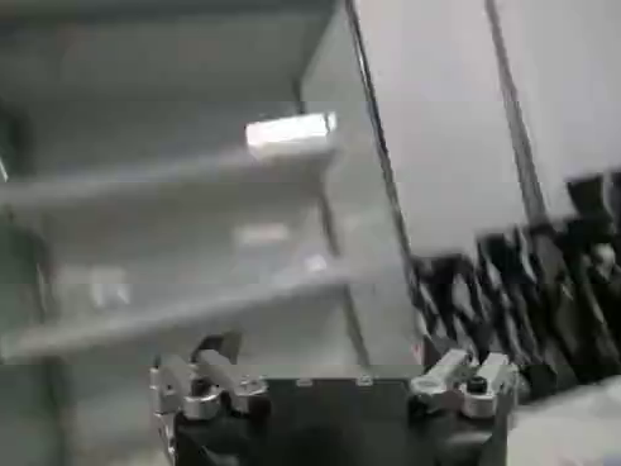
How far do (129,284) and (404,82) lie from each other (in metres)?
1.36

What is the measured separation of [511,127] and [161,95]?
154.0cm

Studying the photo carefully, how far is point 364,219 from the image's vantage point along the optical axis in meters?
1.13

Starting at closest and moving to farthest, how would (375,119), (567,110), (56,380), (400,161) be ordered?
(375,119)
(56,380)
(400,161)
(567,110)

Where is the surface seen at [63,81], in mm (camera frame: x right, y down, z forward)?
(-751, -460, 1250)

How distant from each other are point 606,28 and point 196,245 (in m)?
2.25

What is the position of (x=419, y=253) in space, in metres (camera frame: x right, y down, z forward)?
(0.459, 0.089, 1.778)

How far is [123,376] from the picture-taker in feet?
4.11

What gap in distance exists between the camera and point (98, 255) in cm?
123.7

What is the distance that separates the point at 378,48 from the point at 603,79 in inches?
47.63

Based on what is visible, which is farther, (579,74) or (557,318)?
(579,74)

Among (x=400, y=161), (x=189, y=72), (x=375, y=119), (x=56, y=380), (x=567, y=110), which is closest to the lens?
(x=375, y=119)

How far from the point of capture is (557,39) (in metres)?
2.02

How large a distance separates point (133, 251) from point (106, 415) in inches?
18.38

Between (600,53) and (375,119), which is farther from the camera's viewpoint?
(600,53)

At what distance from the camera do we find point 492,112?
1.93m

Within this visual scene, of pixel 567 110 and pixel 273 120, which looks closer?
pixel 273 120

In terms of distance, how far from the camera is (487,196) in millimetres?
1909

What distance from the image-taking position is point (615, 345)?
1401 mm

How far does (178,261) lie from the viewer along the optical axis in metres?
1.27

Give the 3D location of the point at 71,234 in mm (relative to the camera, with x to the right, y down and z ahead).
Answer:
(-716, 6, 1226)

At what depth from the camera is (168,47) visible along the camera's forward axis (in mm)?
1244

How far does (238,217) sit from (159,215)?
23.7 cm
